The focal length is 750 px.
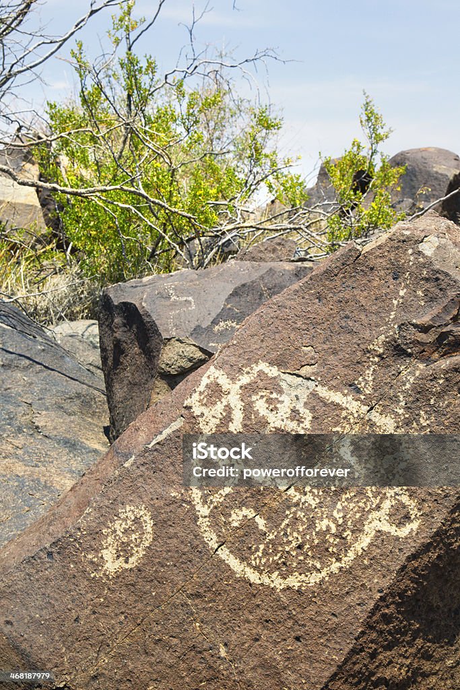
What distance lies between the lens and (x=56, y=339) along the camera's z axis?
5.76 meters

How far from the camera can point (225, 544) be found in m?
2.30

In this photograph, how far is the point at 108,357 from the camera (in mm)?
4453

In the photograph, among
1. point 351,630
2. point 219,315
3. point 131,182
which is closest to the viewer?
point 351,630

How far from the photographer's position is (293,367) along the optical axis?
243cm

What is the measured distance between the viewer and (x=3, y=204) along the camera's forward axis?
8.16 metres

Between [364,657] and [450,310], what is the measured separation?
3.63ft

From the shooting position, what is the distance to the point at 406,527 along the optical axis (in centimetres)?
225

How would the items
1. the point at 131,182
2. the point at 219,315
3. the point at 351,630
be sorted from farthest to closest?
1. the point at 131,182
2. the point at 219,315
3. the point at 351,630

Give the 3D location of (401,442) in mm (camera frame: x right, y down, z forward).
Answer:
(529, 301, 2314)

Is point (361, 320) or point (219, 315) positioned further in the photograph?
point (219, 315)

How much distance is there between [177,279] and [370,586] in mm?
2405

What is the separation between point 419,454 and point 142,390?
6.67ft

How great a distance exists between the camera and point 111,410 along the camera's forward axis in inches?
169

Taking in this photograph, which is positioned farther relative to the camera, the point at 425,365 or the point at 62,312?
the point at 62,312

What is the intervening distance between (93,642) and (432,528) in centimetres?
112

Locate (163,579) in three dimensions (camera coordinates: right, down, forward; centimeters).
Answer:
(-21, 73, 235)

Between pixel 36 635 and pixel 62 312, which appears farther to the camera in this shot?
pixel 62 312

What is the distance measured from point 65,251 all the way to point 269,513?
6.27m

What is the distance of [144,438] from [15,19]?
178 inches

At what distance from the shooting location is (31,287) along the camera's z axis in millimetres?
7223

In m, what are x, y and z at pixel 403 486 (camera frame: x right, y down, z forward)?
(0.53, 0.43, 2.28)

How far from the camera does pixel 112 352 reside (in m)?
4.37
